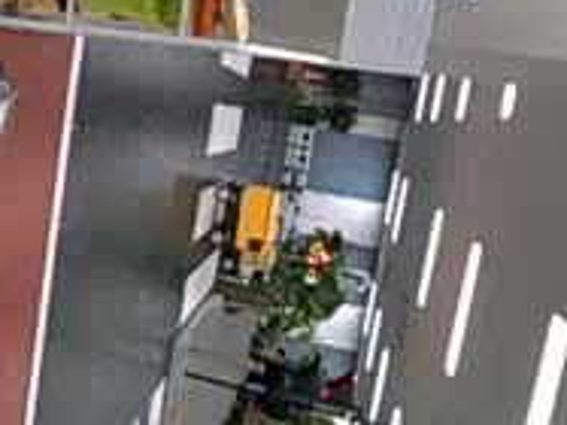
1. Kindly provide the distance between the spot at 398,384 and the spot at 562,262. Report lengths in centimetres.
535 centimetres.
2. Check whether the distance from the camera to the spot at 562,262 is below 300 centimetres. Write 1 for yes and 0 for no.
0
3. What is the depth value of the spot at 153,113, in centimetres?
461 centimetres.
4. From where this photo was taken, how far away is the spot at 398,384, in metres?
9.40 metres.
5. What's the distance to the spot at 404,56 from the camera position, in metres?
1.65 metres.
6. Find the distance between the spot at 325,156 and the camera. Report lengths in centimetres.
1333 centimetres.
